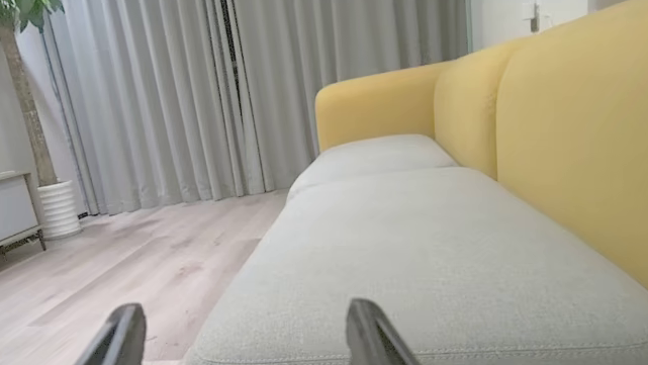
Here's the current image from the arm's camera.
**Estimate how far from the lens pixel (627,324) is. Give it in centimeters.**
Roughly 52.9 cm from the viewpoint.

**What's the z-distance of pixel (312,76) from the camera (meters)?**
Estimated at 3.599 m.

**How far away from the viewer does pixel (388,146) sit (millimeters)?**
Roughly 2196 mm from the viewpoint.

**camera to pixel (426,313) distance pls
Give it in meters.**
Roughly 0.564 m.

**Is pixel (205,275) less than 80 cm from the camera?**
No

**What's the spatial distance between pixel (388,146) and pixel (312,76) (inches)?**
I'd say 61.1 in.

